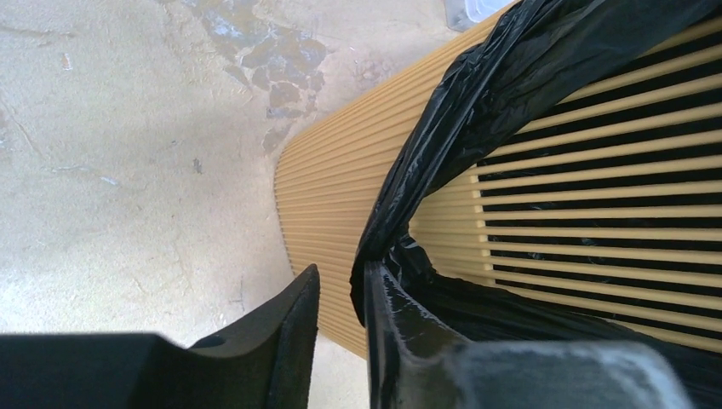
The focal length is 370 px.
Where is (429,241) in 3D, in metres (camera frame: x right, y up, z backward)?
(0.030, -0.016, -0.175)

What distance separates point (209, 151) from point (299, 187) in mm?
71

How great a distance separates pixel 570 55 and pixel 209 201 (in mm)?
236

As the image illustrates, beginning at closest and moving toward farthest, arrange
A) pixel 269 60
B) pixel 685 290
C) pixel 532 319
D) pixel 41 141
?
1. pixel 685 290
2. pixel 532 319
3. pixel 41 141
4. pixel 269 60

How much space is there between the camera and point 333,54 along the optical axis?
1.102ft

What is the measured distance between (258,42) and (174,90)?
80 mm

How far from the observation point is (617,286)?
125mm

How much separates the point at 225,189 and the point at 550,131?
220 mm

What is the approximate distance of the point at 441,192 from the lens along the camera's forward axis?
168mm

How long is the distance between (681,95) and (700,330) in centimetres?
7.2

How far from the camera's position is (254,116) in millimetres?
287

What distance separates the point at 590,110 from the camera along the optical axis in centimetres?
12.1

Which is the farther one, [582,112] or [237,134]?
[237,134]

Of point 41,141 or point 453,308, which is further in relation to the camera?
point 41,141

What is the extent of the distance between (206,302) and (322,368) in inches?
4.57

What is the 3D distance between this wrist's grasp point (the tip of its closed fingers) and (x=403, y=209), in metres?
0.037

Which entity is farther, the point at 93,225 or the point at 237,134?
the point at 237,134

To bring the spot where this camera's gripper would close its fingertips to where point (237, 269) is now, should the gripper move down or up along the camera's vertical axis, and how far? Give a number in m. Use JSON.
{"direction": "down", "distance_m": 0.022}

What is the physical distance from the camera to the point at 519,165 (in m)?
0.140

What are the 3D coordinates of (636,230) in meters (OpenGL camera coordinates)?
(0.087, -0.007, -0.117)

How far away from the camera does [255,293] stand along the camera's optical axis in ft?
0.917

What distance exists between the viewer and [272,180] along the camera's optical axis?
0.293 m

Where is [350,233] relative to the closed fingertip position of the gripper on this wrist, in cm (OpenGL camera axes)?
(-0.2, 0.9, -6.4)

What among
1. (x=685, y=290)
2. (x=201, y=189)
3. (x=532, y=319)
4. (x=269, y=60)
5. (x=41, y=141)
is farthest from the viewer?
(x=269, y=60)

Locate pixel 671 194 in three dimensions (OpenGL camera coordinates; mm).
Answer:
(92, 4, -109)

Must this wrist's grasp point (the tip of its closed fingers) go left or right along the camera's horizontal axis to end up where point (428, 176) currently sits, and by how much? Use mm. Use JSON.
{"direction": "right", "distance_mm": 30}

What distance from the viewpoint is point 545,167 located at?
13.7 centimetres
